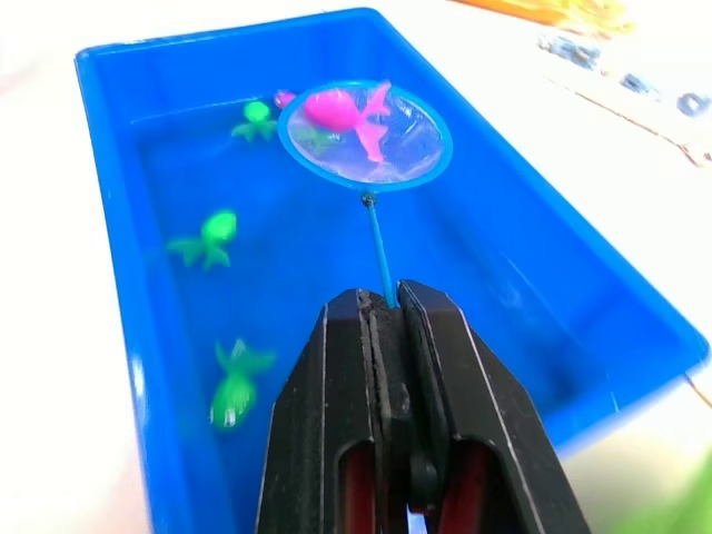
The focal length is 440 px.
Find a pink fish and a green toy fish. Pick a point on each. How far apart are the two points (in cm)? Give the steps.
Pink fish: at (332, 110), depth ≈ 18.9 cm
Green toy fish: at (218, 230), depth ≈ 23.2 cm
Gap across the image ≈ 8.0 cm
Depth gap = 23.2 - 18.9 = 4.3 cm
Total distance = √(gap across the image² + depth gap²) = √(8.0² + 4.3²) = 9.1 cm
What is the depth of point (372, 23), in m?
0.292
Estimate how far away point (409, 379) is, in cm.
6.7
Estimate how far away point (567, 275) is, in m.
0.201
